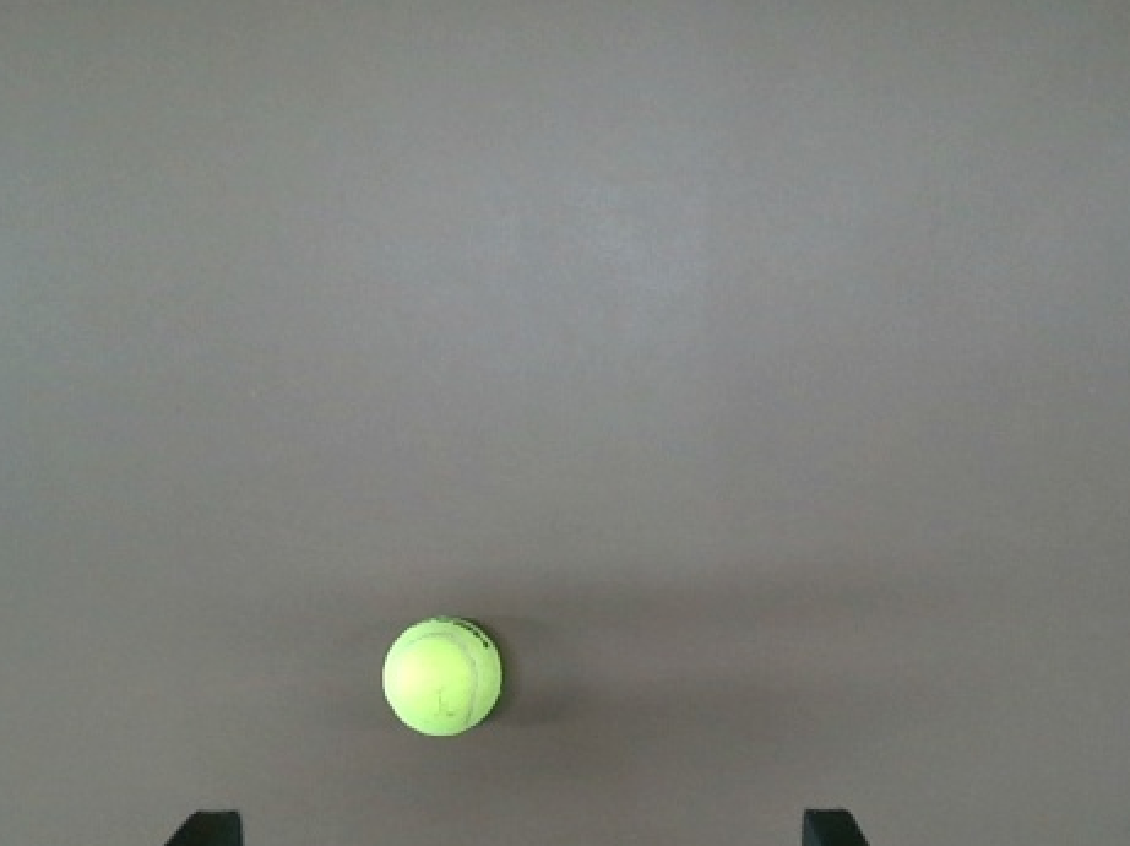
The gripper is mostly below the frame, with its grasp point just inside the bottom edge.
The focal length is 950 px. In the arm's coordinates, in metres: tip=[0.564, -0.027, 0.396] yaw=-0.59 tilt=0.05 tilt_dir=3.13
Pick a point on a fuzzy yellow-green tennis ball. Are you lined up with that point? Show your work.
Fuzzy yellow-green tennis ball: at (444, 668)
Going straight down, the gripper lands at: (595, 502)
Error right in the picture ≈ -0.081 m
Error up in the picture ≈ -0.081 m
Picture right, in the arm's axes = (cos(yaw), sin(yaw)) = (cos(-0.59), sin(-0.59)) = (0.831, -0.556)
Picture up, in the arm's axes = (-sin(yaw), cos(yaw)) = (0.556, 0.831)
Move = error right * picture right + error up * picture up = -0.081 * (0.831, -0.556) + (-0.081) * (0.556, 0.831) = (-0.112, -0.022) m
Target = tip + move = (0.564, -0.027) + (-0.112, -0.022) = (0.452, -0.049) m
Length of the move = sqrt((-0.112)^2 + (-0.022)^2) = 0.114 m
Lined up (within 0.02 m)? 0.114 >= 0.02, so no
